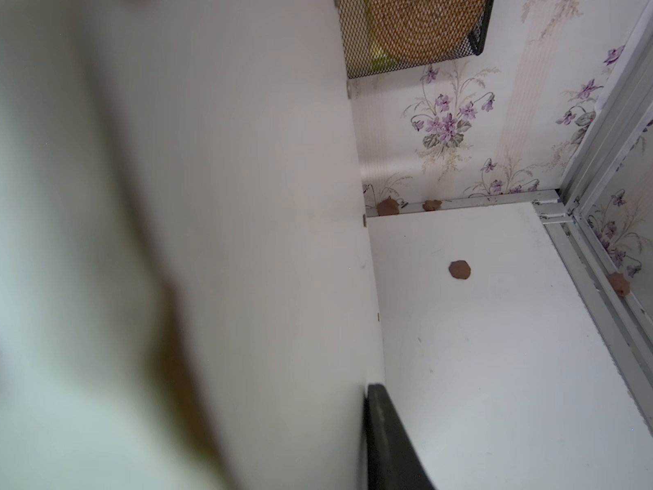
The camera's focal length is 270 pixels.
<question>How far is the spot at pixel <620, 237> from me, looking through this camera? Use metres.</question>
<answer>Somewhere near 0.391 metres.</answer>
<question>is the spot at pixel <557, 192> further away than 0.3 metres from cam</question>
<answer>Yep.</answer>
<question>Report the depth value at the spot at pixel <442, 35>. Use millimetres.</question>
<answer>Roughly 250 millimetres from the viewpoint.</answer>
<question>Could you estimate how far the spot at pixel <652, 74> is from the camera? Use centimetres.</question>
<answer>It's 30.6 centimetres away.</answer>
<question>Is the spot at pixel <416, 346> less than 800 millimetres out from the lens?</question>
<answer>Yep.</answer>
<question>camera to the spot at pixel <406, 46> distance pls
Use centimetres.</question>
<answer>I'd say 25.8 centimetres.</answer>
